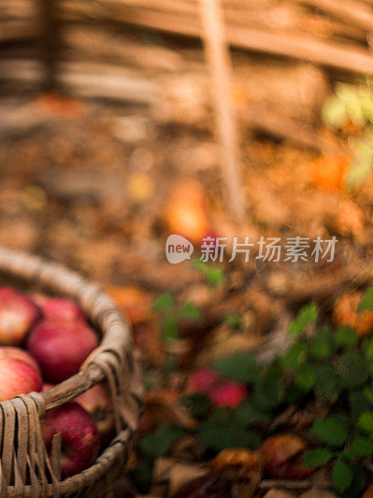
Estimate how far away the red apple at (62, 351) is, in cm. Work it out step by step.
Edges: (25, 344), (98, 344)
True size ≈ 6.1 cm
Size in the image = 98 - 25 = 73 px
Focal length ≈ 1520 px
Distance = focal length · true size / size in the image = 1520 · 6.1 / 73 = 127.0 cm
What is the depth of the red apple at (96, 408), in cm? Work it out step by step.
Edges: (82, 393), (112, 434)
True size ≈ 4.2 cm
Size in the image = √((112 - 82)² + (434 - 393)²) = 51 px
Distance = focal length · true size / size in the image = 1520 · 4.2 / 51 = 125.2 cm
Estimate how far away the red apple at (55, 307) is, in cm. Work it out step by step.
Edges: (32, 296), (85, 318)
True size ≈ 5.1 cm
Size in the image = √((85 - 32)² + (318 - 296)²) = 57 px
Distance = focal length · true size / size in the image = 1520 · 5.1 / 57 = 136.0 cm
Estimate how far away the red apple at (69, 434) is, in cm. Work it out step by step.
Edges: (57, 406), (84, 469)
True size ≈ 5.4 cm
Size in the image = √((84 - 57)² + (469 - 406)²) = 69 px
Distance = focal length · true size / size in the image = 1520 · 5.4 / 69 = 119.0 cm
